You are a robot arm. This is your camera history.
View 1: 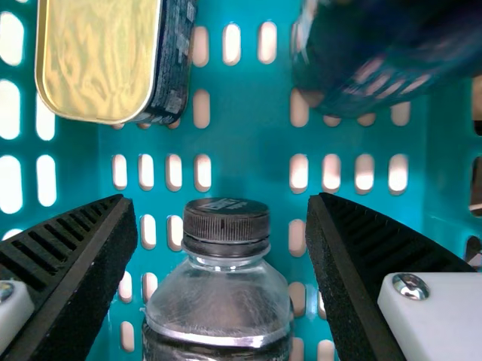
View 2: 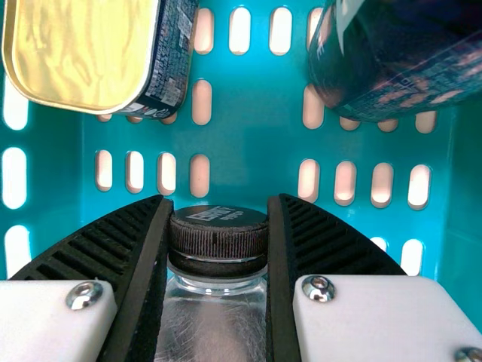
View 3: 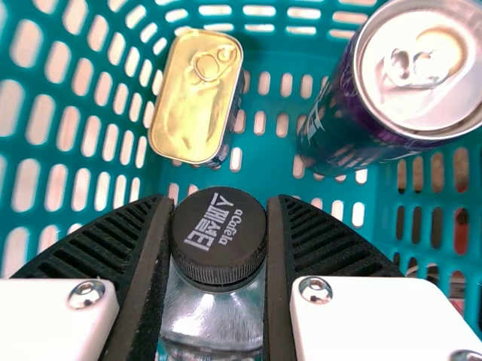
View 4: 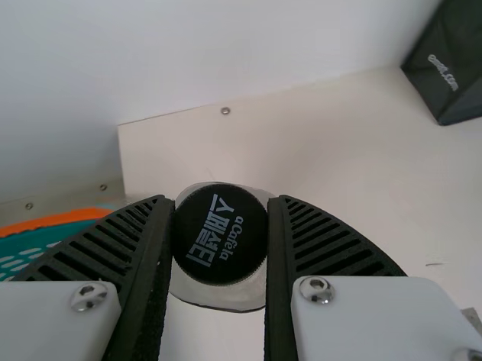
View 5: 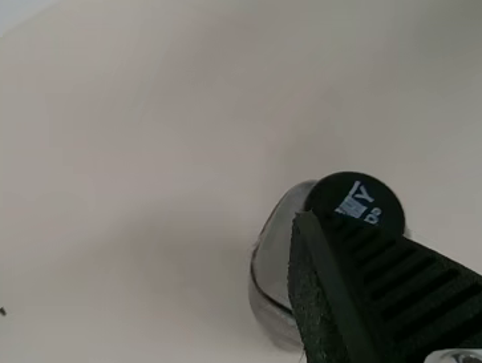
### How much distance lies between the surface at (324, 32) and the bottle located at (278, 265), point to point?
Around 0.273 m

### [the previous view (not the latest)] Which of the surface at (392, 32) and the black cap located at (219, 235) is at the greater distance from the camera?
The surface at (392, 32)

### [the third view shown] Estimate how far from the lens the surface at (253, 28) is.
Around 0.240 m

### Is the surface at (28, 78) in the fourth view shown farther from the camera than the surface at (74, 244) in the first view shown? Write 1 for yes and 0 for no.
1

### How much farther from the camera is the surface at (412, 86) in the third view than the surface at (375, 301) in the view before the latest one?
0.039 m

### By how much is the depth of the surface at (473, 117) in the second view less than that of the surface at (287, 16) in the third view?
0.095 m

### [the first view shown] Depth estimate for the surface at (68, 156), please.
Around 0.162 m

